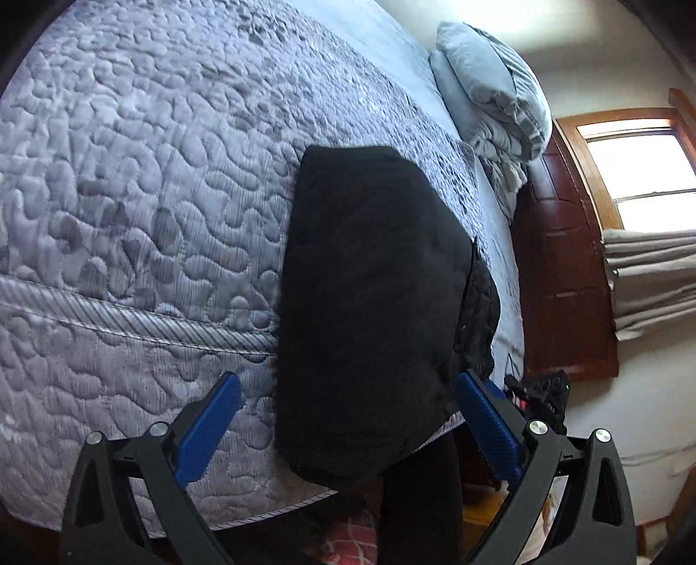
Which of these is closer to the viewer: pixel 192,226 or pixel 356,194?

Pixel 192,226.

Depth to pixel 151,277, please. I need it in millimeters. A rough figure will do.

Approx. 132 millimeters.

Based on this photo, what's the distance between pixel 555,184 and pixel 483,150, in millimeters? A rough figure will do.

Approx. 738 millimeters.

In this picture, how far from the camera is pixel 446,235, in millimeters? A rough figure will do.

Approx. 204 millimeters.

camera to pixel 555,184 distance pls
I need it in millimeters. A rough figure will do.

Approx. 1190 millimeters.

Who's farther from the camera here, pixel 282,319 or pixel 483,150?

Pixel 483,150.

